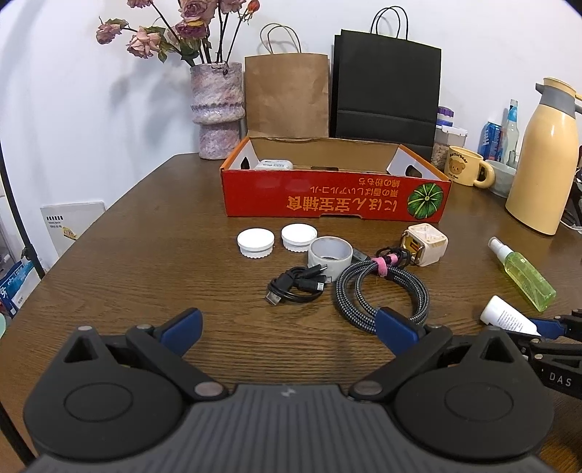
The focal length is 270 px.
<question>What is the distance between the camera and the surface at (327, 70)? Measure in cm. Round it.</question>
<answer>57</answer>
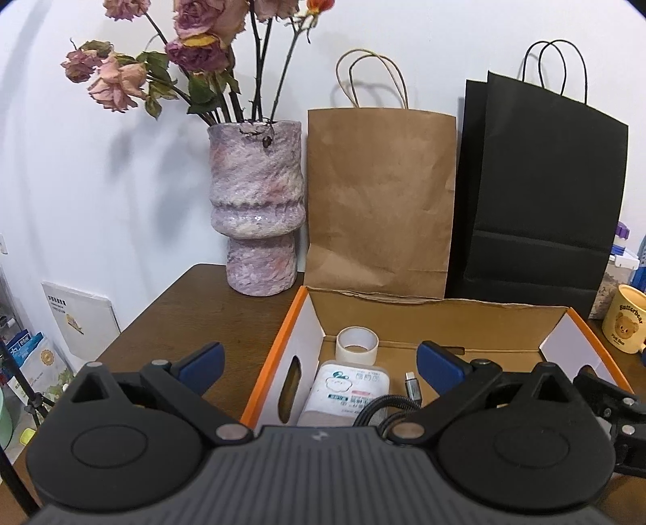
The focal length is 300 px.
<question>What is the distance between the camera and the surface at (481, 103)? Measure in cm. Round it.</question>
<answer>29</answer>
